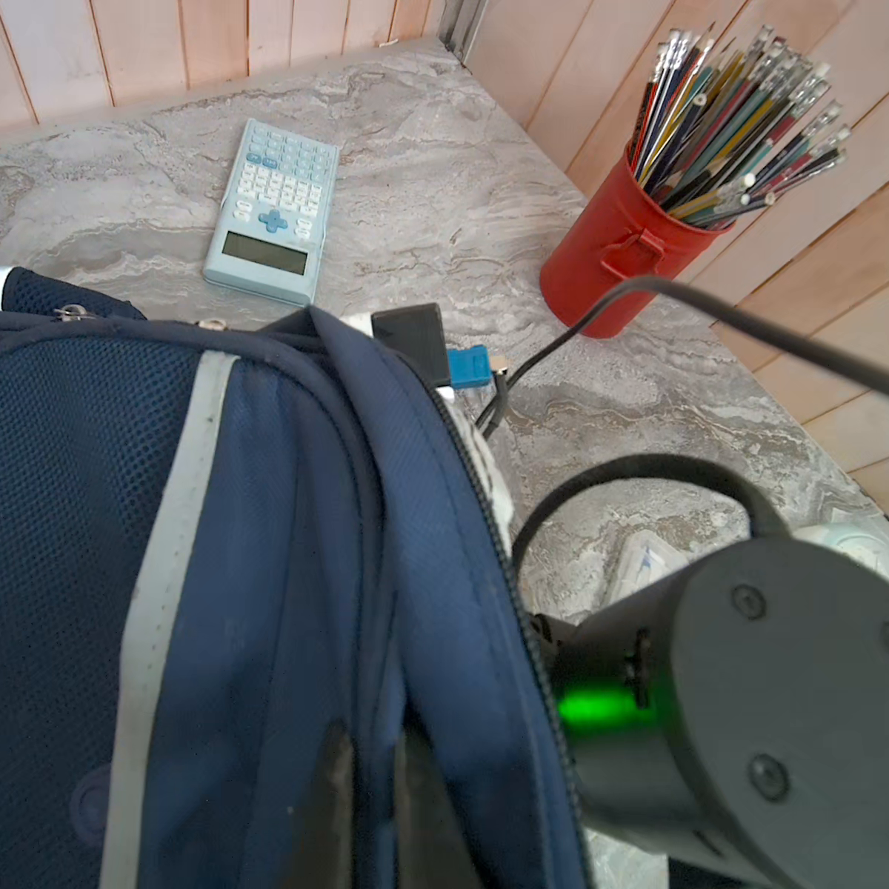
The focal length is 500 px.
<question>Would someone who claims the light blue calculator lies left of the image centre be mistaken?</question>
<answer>No.</answer>
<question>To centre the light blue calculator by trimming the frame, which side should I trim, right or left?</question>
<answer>Right.</answer>
